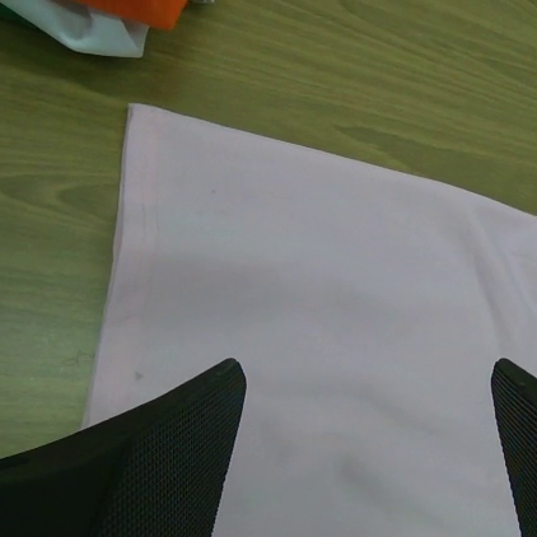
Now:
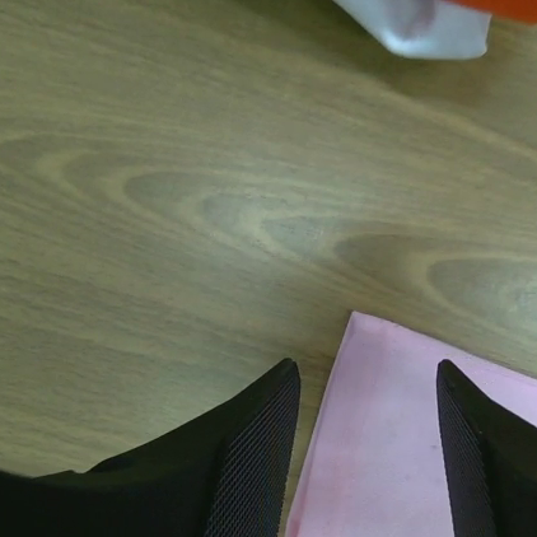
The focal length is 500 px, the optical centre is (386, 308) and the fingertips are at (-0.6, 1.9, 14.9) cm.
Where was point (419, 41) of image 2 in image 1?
[86, 40]
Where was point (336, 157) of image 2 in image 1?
[50, 133]
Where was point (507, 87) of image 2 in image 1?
[173, 87]
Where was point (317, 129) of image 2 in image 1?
[31, 115]
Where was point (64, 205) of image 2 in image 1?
out of view
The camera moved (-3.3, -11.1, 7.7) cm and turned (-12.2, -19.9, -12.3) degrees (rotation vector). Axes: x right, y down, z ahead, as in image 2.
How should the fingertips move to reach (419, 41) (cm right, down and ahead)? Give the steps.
In image 1: (86, 40)
Lens distortion: small
With the camera's turn undone = (86, 40) rotated by (12.2, 19.9, 12.3) degrees = (334, -115)
Parallax in y = -115 - 41 = -156 px
Pixels from centre = -115 - 308 = -423 px
Depth = (focal length * move down - pixels from centre * move ahead) / parallax = (500 * (-11.1) - (-423) * 7.7) / (-156) = (-5550 - (-3257.1)) / (-156) = -2292.9 / (-156) = 14.7 cm
Right of the camera = (x - centre x) * depth / focal length = (419 - 386) * 14.7 / 500 = 1.0 cm
Down from the camera = (y - centre y) * depth / focal length = (41 - 308) * 14.7 / 500 = -7.8 cm
From the fingertips = (right, down, depth) - fingertips = (1.0, -7.8, 14.7) - (-0.6, 1.9, 14.9) = (1.6, -9.7, -0.2) cm
Would the fingertips close on that exact spot? no
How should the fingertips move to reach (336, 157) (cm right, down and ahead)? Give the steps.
In image 1: (50, 133)
Lens distortion: small
With the camera's turn undone = (50, 133) rotated by (12.2, 19.9, 12.3) degrees = (290, -11)
Parallax in y = -11 - 157 = -168 px
Pixels from centre = -11 - 308 = -319 px
Depth = (focal length * move down - pixels from centre * move ahead) / parallax = (500 * (-11.1) - (-319) * 7.7) / (-168) = (-5550 - (-2456.3)) / (-168) = -3093.7 / (-168) = 18.4 cm
Right of the camera = (x - centre x) * depth / focal length = (336 - 386) * 18.4 / 500 = -1.8 cm
Down from the camera = (y - centre y) * depth / focal length = (157 - 308) * 18.4 / 500 = -5.6 cm
From the fingertips = (right, down, depth) - fingertips = (-1.8, -5.6, 18.4) - (-0.6, 1.9, 14.9) = (-1.2, -7.5, 3.5) cm
Would the fingertips close on that exact spot? no
